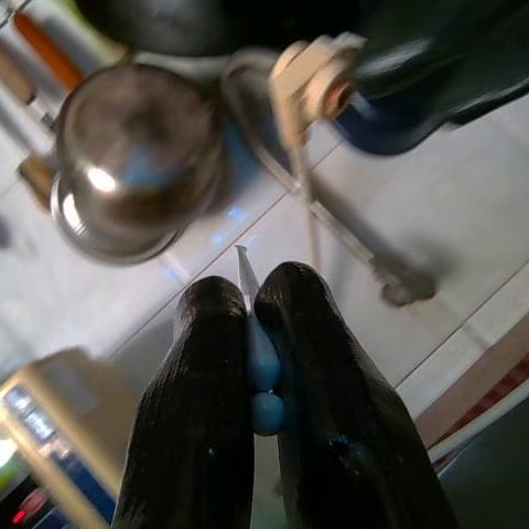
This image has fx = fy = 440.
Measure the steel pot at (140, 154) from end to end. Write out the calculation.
Real size ≈ 21.1 cm
Opposite edges: (135, 261), (146, 65)
Size in the image = sqrt((146 - 135)^2 + (261 - 65)^2) = 196 px
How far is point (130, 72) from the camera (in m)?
0.435
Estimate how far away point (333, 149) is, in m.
0.524
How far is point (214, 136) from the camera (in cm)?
43.7
